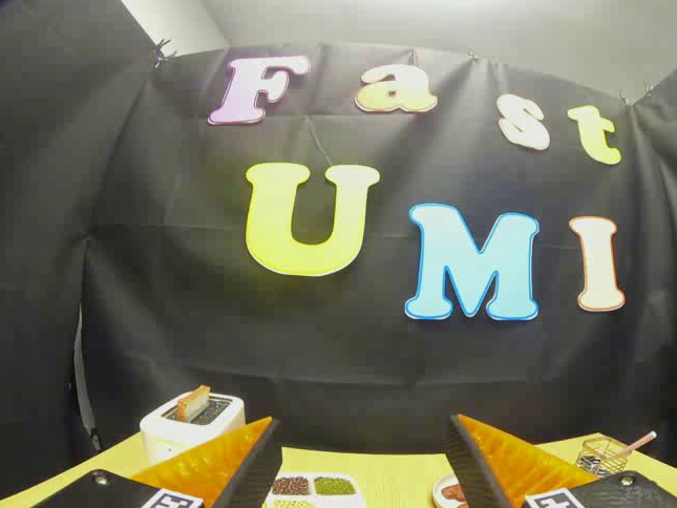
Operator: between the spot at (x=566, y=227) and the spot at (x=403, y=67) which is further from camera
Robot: spot at (x=403, y=67)
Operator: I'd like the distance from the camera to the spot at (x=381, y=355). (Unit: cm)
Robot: 73.8
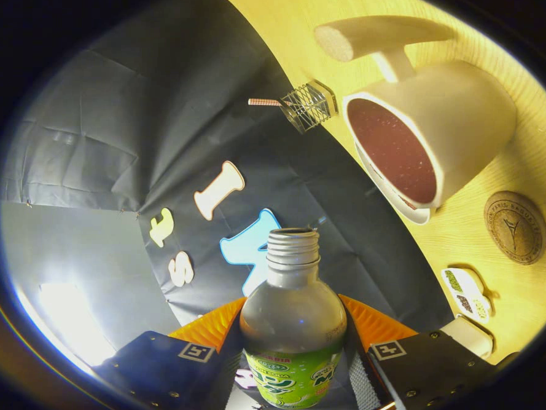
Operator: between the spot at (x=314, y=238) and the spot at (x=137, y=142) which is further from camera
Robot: spot at (x=137, y=142)
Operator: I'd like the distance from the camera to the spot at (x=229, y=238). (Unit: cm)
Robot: 83.5
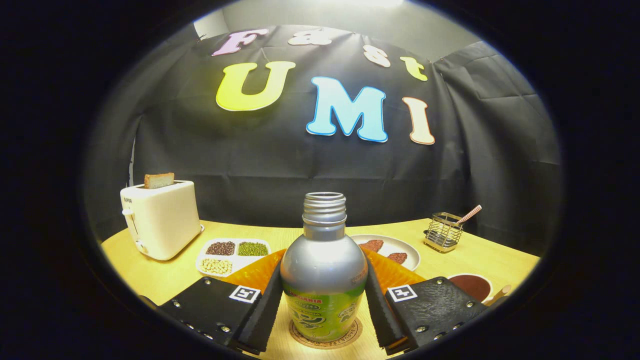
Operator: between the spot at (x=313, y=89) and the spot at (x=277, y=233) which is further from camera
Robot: spot at (x=313, y=89)
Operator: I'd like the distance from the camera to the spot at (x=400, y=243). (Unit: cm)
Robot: 34.7
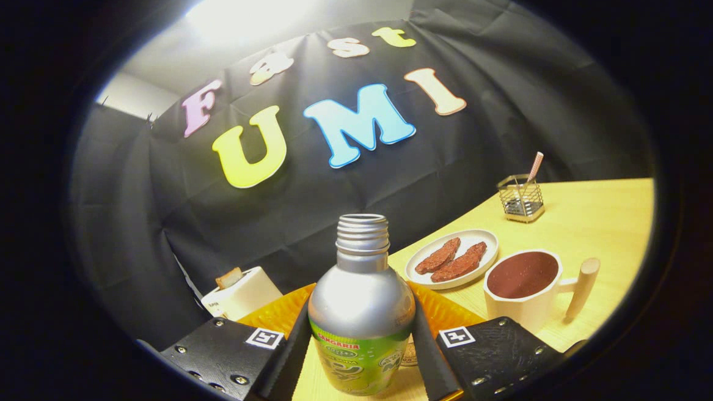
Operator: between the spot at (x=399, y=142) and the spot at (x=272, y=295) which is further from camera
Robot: spot at (x=399, y=142)
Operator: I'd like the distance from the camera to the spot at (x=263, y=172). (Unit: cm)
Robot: 65.5
